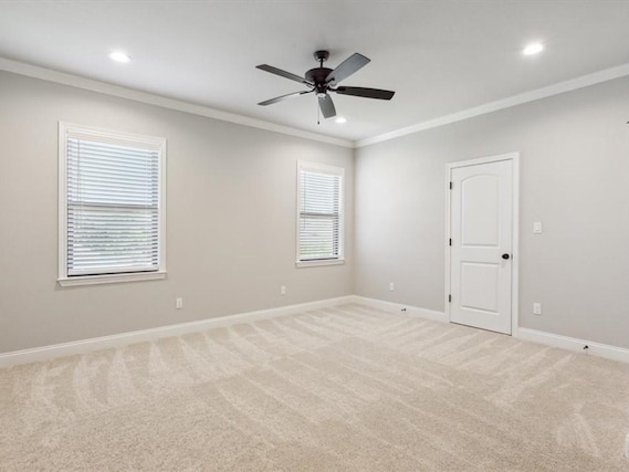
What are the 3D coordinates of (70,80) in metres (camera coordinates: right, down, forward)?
(-2.45, -1.56, 3.45)

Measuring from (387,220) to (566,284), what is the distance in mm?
2497

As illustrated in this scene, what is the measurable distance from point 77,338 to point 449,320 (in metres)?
4.44

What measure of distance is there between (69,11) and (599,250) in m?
5.05

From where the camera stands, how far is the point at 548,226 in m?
3.88

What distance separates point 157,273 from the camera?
13.2 ft

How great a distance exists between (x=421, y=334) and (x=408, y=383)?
1470 millimetres

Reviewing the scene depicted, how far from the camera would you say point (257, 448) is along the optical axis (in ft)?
6.60

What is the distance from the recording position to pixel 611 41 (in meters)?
2.88

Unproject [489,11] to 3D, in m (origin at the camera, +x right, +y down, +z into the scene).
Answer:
(1.23, -1.59, 2.48)

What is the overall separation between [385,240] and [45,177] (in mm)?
4423

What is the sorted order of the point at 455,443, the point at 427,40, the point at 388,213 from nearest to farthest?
the point at 455,443, the point at 427,40, the point at 388,213

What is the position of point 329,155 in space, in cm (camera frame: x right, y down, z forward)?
(25, -134, 578)

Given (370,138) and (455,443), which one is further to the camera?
(370,138)

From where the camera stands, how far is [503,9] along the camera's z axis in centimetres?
245

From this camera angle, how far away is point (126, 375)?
301 cm

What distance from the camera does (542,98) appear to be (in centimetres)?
391

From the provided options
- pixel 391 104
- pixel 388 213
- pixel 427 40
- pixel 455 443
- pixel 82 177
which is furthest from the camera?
pixel 388 213

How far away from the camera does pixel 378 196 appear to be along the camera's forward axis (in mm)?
5719

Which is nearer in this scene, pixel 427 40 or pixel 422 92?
pixel 427 40

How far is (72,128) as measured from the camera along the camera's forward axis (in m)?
3.47

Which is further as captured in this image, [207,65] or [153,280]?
[153,280]

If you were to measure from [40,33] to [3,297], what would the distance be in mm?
2317
